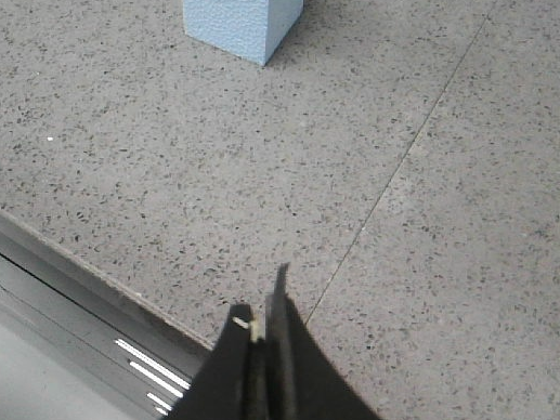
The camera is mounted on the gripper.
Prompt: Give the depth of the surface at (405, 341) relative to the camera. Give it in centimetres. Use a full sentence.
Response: Looking through the camera, the surface at (405, 341) is about 26.2 centimetres away.

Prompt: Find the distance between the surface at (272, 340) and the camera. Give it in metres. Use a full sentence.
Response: The estimated depth of the surface at (272, 340) from the camera is 0.096 metres.

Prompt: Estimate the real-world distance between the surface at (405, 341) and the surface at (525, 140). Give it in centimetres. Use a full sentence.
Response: The direct distance between the surface at (405, 341) and the surface at (525, 140) works out to 15.5 centimetres.

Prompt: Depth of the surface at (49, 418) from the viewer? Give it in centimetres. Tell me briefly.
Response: The surface at (49, 418) sits 101.7 centimetres from the camera.

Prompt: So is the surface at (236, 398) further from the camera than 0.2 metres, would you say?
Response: no

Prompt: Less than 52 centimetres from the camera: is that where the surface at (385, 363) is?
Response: yes

